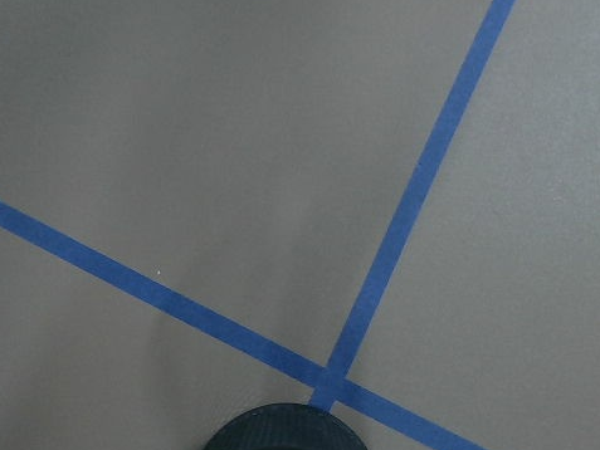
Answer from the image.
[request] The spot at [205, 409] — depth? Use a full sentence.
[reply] The spot at [205, 409] sits 25.5 centimeters from the camera.
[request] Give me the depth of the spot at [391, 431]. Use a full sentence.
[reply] The spot at [391, 431] sits 25.4 centimeters from the camera.
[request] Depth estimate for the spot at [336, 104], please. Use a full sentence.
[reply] Along the camera's viewing axis, the spot at [336, 104] is 27.3 centimeters out.
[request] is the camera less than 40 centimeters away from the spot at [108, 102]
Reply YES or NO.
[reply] YES
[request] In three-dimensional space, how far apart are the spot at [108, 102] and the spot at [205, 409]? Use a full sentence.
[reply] As the crow flies, the spot at [108, 102] to the spot at [205, 409] is 14.7 centimeters.
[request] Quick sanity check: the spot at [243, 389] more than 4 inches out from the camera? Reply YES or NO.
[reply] YES
